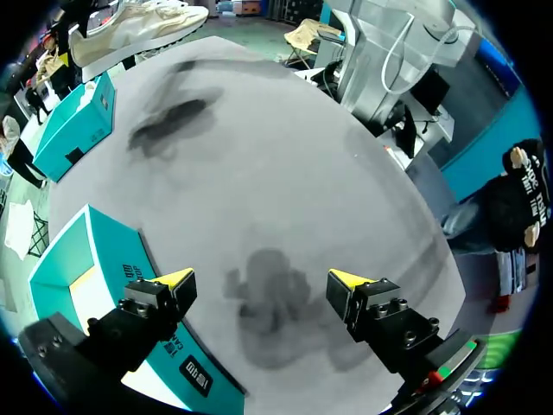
1. State how much farther from the camera the point at (170, 134) is than the point at (266, 252).
7.4 centimeters
2. What distance separates the point at (149, 171) from the camera?
32.6 centimeters
3. Compare the depth of the point at (130, 257) and the point at (313, 97); which is closer to the camera?
the point at (130, 257)
4. What depth does the camera see the point at (282, 353) at?
23.1 centimeters
5. The point at (322, 130) is how far from the point at (282, 353)?
47.2 centimeters
6. 30 centimeters: is the point at (322, 130) farther than that from the camera?
yes
